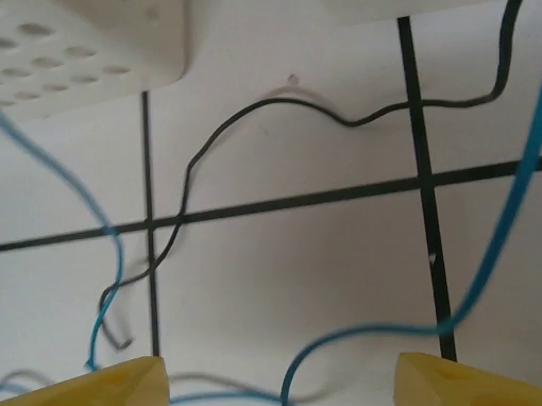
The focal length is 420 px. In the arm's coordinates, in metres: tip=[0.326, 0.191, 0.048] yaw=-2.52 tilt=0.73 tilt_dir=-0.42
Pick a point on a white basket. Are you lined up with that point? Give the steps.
White basket: pixel (57, 36)
Going straight down, the gripper lands at: (332, 351)
Offset right in the picture ≈ -0.058 m
Offset up in the picture ≈ 0.088 m
Picture right, in the arm's axes = (cos(yaw), sin(yaw)) = (cos(-2.52), sin(-2.52)) = (-0.813, -0.582)
Picture up, in the arm's axes = (-sin(yaw), cos(yaw)) = (0.582, -0.813)
Move = offset right · picture right + offset up · picture up = -0.058 · (-0.813, -0.582) + 0.088 · (0.582, -0.813) = (0.098, -0.038) m
Target = tip + move = (0.326, 0.191) + (0.098, -0.038) = (0.424, 0.153) m
Distance to move = √(0.098² + (-0.038)²) = 0.105 m
Lined up (within 0.02 m)? 0.105 ≥ 0.02, so no
